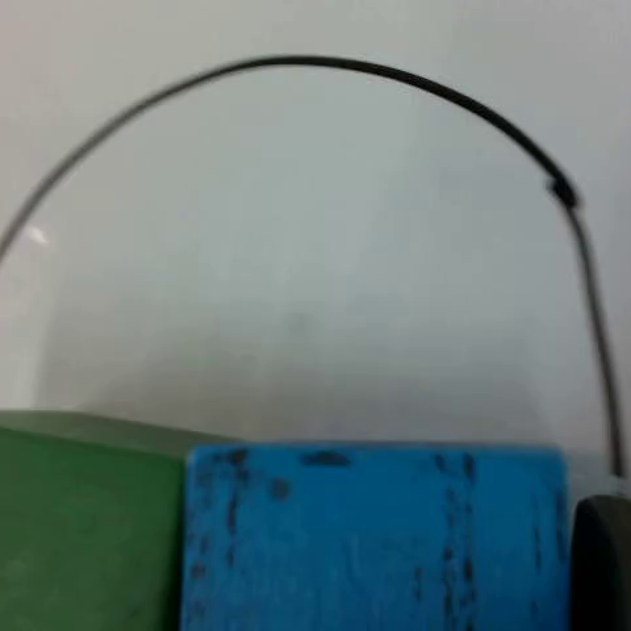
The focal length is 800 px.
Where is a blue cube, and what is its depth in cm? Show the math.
Position in the image: (371, 539)
Endpoints: (186, 537), (568, 537)
Span in the image = 568 - 186 = 382 px
Actual span ~ 5.0 cm
Depth = focal length * actual span / span in the image = 800 * 5.0 / 382 = 10.5 cm
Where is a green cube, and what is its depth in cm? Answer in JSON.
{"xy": [37, 527], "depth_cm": 11.7}
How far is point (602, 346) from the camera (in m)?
0.151
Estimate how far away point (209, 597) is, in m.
0.106
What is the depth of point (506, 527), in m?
0.104
